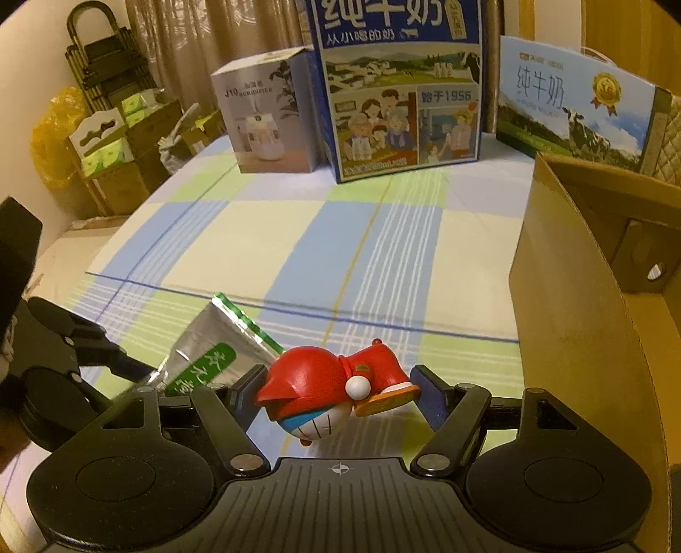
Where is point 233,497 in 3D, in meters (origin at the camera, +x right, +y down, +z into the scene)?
(-0.019, 0.036, 0.046)

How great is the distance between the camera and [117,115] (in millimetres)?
1075

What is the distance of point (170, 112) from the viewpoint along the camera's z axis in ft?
3.380

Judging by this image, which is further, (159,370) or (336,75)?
(336,75)

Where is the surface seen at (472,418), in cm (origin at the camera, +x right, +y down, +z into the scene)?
(3.5, 3.2, 7.4)

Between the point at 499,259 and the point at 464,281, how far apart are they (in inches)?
2.06

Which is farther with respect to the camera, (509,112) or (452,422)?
(509,112)

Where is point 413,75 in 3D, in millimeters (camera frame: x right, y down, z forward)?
(90, -266, 316)

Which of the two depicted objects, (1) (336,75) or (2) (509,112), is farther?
(2) (509,112)

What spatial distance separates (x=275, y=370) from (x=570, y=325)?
0.144m

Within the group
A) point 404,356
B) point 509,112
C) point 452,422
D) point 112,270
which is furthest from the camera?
point 509,112

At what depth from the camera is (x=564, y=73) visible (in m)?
0.279

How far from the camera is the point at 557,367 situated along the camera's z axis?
5.64 inches

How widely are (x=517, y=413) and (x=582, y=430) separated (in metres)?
0.024

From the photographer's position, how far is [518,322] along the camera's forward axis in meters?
0.230

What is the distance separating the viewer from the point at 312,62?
314mm

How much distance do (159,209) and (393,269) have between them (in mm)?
406

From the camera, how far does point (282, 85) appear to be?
1.143 ft

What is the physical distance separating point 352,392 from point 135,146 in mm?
1197

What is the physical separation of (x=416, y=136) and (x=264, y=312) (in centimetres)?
29.9

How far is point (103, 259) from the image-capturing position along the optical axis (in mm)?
396

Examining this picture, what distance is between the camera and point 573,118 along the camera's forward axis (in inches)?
12.14

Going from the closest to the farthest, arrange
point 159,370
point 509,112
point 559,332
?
point 559,332
point 159,370
point 509,112
